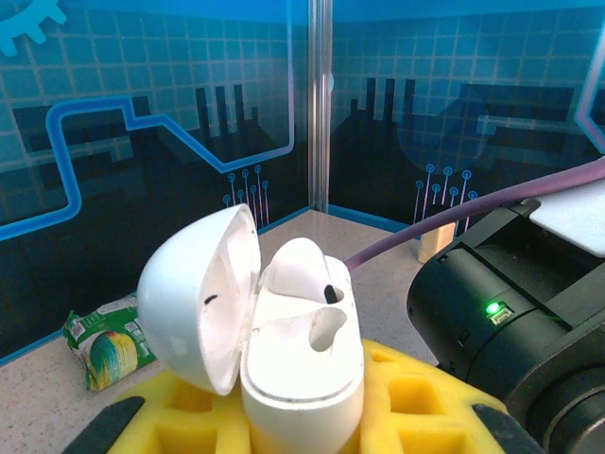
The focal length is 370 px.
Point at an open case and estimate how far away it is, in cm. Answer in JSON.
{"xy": [302, 374], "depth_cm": 5.5}
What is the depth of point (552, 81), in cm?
58.5
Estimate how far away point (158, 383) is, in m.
0.07
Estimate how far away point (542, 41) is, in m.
0.58
